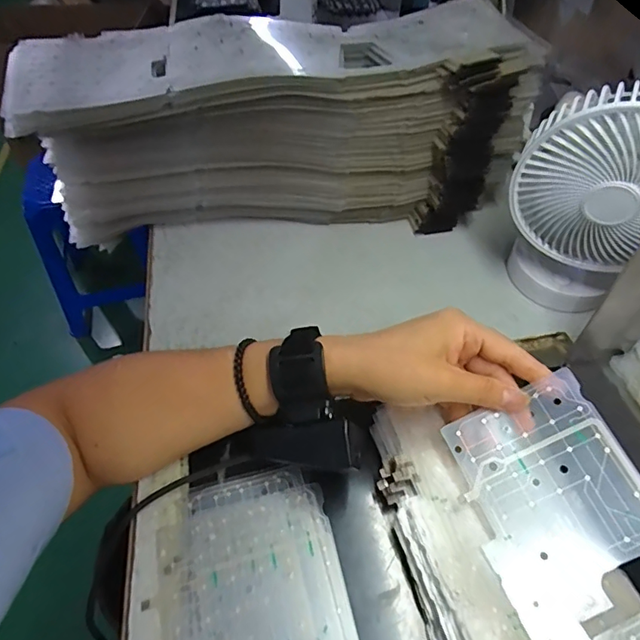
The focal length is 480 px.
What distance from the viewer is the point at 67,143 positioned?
0.423 metres

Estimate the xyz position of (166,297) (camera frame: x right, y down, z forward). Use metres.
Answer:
(-0.150, -0.022, 0.466)

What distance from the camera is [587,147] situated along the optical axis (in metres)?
0.339

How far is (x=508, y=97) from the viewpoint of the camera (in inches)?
16.77

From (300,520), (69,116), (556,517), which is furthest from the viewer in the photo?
(69,116)

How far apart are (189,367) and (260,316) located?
0.408 ft

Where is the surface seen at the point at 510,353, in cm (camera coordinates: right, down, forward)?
(12.2, 2.1, 30.5)

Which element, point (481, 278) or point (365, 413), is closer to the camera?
point (365, 413)

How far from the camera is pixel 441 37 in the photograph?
1.472 ft

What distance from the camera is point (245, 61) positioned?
1.364 ft

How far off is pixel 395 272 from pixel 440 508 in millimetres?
245

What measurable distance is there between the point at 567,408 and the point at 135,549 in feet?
0.974

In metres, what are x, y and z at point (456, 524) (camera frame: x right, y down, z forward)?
(0.086, 0.128, 0.301)

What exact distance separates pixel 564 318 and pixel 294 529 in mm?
313

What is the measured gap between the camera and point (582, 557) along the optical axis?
0.276 m

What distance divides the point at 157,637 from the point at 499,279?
40.9 centimetres

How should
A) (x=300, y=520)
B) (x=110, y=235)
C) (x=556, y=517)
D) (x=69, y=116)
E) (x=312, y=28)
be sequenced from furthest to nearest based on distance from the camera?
(x=110, y=235) → (x=312, y=28) → (x=69, y=116) → (x=300, y=520) → (x=556, y=517)

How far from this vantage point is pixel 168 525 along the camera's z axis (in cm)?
33.3

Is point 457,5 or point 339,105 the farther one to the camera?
point 457,5

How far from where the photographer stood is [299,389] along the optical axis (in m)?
0.311

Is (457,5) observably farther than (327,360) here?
Yes

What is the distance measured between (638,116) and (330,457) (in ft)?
0.986

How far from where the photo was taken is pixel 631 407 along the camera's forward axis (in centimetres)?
39.8
